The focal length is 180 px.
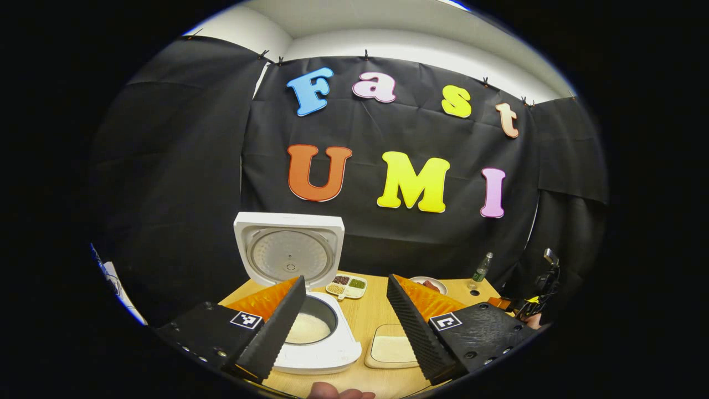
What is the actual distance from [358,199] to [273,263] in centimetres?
52.5

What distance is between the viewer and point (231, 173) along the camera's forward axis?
28.29 inches

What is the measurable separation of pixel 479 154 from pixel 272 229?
0.914 meters

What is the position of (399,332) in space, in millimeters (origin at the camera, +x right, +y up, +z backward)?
(138, -437, -381)

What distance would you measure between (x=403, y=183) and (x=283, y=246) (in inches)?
24.26

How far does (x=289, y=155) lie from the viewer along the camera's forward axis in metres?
0.810

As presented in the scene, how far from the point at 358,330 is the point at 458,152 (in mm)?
928

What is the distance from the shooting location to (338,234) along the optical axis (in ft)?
1.160

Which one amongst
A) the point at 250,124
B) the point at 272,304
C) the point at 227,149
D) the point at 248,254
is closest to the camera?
the point at 272,304

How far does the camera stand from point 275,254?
34.5 centimetres

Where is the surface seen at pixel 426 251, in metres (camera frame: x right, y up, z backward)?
(0.363, -0.268, -0.788)

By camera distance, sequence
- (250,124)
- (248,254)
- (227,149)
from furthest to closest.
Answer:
(250,124)
(227,149)
(248,254)

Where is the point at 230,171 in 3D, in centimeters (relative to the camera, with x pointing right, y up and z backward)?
(-60.4, 17.8, -71.0)

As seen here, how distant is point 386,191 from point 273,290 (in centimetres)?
72.9

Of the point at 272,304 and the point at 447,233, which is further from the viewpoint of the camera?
the point at 447,233

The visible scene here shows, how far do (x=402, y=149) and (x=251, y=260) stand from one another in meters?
0.765

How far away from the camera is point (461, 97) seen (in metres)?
0.651

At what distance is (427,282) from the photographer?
0.636 metres

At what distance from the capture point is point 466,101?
2.127 feet

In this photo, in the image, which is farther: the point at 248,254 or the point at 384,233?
the point at 384,233

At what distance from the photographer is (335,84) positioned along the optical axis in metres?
0.741

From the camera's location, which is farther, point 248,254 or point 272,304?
point 248,254

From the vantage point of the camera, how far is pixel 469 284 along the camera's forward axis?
0.591 meters
